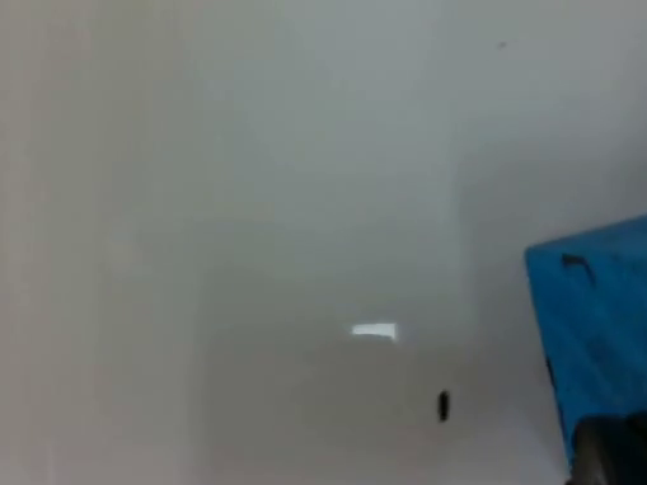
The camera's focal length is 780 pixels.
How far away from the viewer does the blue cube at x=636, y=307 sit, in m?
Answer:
0.120 metres
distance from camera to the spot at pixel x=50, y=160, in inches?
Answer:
5.2 inches
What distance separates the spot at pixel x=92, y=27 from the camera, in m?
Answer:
0.135 metres
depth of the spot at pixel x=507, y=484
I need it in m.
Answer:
0.154 metres
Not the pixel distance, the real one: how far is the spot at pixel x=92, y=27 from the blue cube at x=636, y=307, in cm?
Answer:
10.0 centimetres
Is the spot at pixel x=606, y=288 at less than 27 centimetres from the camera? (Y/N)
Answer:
Y
